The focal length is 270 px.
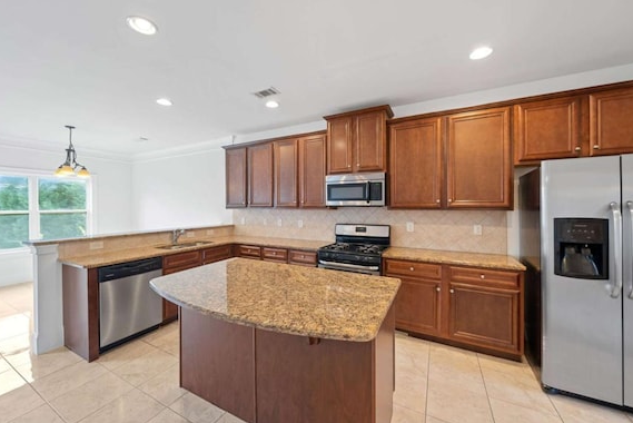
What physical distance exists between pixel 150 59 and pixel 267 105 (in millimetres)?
1347

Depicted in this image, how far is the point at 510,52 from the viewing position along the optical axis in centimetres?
231

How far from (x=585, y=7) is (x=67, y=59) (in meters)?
3.85

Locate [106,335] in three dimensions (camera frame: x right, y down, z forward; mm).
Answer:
(-2067, 1220, 2531)

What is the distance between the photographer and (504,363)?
8.18 feet

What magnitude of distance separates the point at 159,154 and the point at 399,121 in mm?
5231

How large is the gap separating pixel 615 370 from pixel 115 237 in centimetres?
474

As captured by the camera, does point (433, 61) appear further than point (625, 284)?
Yes

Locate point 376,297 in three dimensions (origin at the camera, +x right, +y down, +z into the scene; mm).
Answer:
(335, 488, 1507)

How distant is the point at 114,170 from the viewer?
6152 millimetres

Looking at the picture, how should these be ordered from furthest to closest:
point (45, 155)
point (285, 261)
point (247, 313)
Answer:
point (45, 155) > point (285, 261) > point (247, 313)

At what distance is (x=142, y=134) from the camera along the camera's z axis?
457cm

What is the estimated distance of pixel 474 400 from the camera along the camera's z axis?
202 cm

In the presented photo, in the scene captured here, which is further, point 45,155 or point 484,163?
point 45,155

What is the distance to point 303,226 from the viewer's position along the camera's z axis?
4213 mm

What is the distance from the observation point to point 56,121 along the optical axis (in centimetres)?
382

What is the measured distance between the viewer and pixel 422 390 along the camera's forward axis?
2.12 metres

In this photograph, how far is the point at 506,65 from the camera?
250 centimetres

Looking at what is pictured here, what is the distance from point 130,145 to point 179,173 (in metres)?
1.06

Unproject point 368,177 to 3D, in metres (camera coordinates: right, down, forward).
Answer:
(0.63, -0.41, 3.27)

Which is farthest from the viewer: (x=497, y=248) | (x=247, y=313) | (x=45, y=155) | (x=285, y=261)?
(x=45, y=155)

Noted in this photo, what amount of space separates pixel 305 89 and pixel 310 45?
2.63 feet

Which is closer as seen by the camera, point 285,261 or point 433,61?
point 433,61
